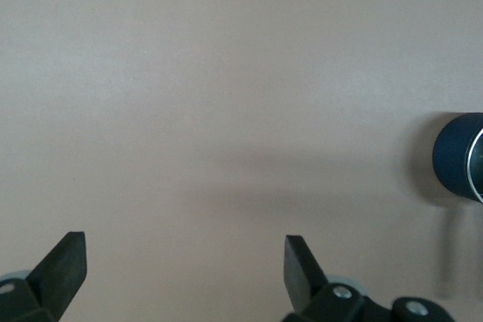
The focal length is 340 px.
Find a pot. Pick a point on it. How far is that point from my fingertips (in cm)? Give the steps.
Where the fingertips would meet: at (185, 254), depth ≈ 16.4 cm
Pot: at (459, 168), depth ≈ 55.2 cm
Ahead = object depth - fingertip depth = 55.2 - 16.4 = 38.8 cm
Right of the fingertips ≈ 42.7 cm
Down from the fingertips ≈ 0.7 cm
Distance = √(ahead² + right² + down²) = √(38.8² + 42.7² + 0.7²) = 57.7 cm
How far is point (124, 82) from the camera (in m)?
0.59
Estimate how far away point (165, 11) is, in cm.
58.9
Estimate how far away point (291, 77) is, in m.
0.60
